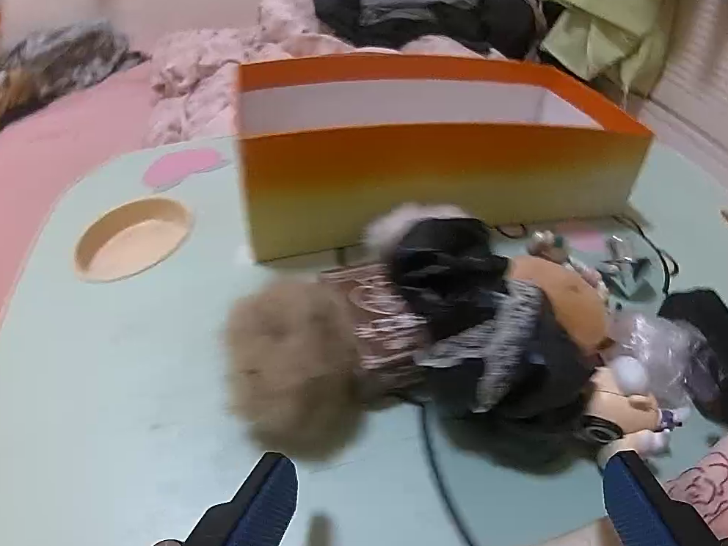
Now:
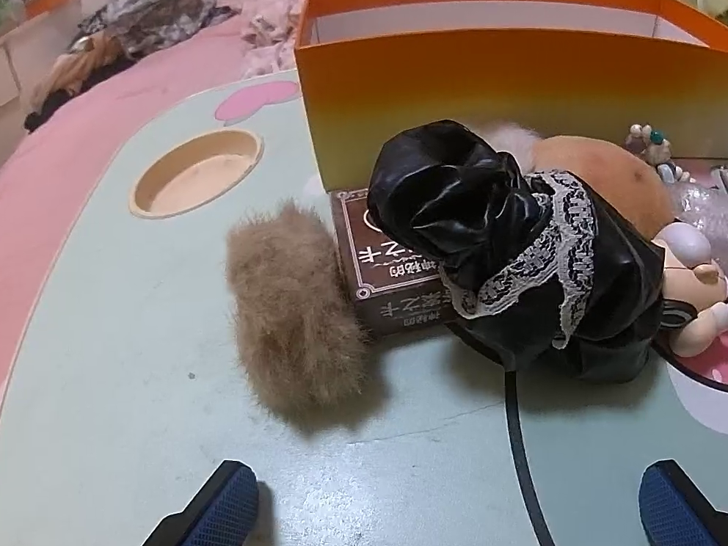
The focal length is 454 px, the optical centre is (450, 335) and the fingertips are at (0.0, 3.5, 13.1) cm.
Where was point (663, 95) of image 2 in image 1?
[544, 171]
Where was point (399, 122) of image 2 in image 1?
[330, 201]
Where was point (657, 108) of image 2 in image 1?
[538, 182]
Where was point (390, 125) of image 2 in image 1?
[322, 203]
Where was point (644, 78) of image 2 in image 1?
[527, 159]
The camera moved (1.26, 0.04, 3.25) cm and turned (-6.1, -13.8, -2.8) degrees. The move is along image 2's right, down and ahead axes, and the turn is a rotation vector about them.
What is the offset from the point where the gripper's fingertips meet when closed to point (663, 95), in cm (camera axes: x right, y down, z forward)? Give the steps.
Match in image 1: (544, 171)
Lens distortion: too large to triangulate
Depth by eye ≈ 16.6 cm
Right of the camera ≈ 9.6 cm
Down from the camera ≈ -10.8 cm
Offset = (right, down, depth) - fingertips = (9.6, -10.8, 16.6) - (0.0, 3.5, 13.1) = (9.6, -14.3, 3.5) cm
Between the fingers? no
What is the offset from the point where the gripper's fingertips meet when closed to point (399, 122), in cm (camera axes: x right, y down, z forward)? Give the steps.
Match in image 1: (330, 201)
Lens distortion: too large to triangulate
Depth by eye ≈ 16.0 cm
Right of the camera ≈ -2.0 cm
Down from the camera ≈ -8.2 cm
Offset = (right, down, depth) - fingertips = (-2.0, -8.2, 16.0) - (0.0, 3.5, 13.1) = (-2.0, -11.7, 2.9) cm
Between the fingers? no
